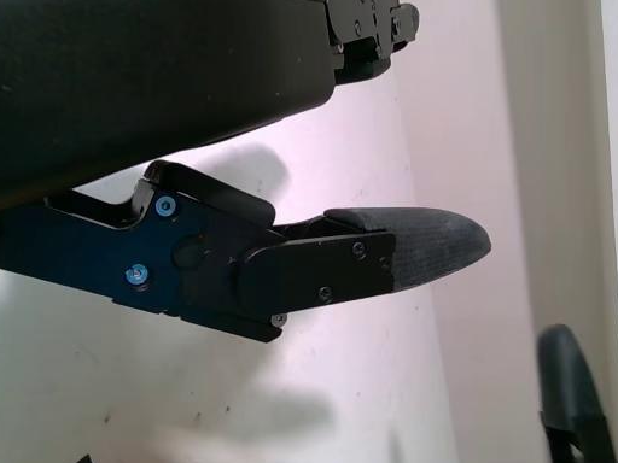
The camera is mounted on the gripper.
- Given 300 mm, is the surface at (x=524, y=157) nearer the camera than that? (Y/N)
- N.
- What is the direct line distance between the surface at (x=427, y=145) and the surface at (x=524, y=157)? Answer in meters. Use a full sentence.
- The real-world distance between the surface at (x=427, y=145) and the surface at (x=524, y=157) is approximately 0.095 m.
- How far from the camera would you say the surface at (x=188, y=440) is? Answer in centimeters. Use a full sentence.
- The distance between the lens and the surface at (x=188, y=440) is 22.8 cm.
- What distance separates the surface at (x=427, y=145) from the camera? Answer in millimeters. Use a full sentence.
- The camera sees the surface at (x=427, y=145) at a depth of 504 mm.
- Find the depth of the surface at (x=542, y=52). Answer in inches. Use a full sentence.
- The range from the camera to the surface at (x=542, y=52) is 16.8 in.
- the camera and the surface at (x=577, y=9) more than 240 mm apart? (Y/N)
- Y.
